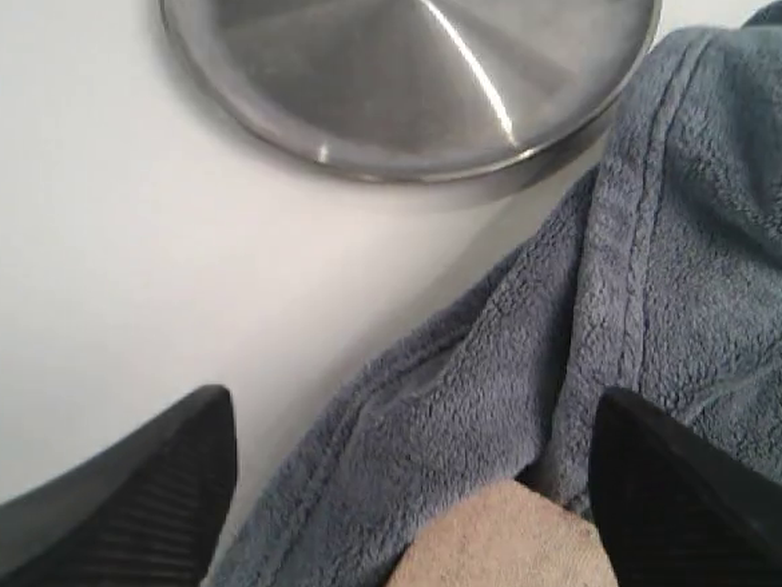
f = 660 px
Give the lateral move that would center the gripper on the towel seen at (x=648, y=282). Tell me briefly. About 8.5 cm right, I think.
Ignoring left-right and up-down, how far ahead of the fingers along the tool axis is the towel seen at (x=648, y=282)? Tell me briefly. About 11.7 cm.
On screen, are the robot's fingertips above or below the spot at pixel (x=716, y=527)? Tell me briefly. The robot's fingertips appear above the spot at pixel (x=716, y=527) in the image.
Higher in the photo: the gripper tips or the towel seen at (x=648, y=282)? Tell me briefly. The towel seen at (x=648, y=282) is higher in the photo.
